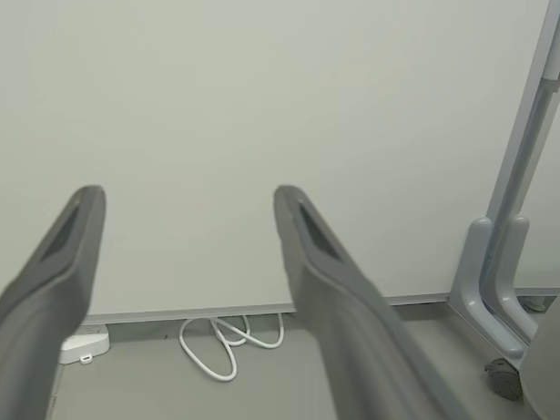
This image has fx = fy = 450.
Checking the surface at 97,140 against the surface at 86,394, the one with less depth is the surface at 97,140.
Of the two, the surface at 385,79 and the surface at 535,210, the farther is the surface at 535,210.
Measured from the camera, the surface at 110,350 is 780mm away.
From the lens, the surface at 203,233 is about 722mm away.
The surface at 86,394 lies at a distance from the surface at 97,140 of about 409mm.
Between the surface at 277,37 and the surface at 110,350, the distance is 601mm.
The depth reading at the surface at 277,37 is 610mm.
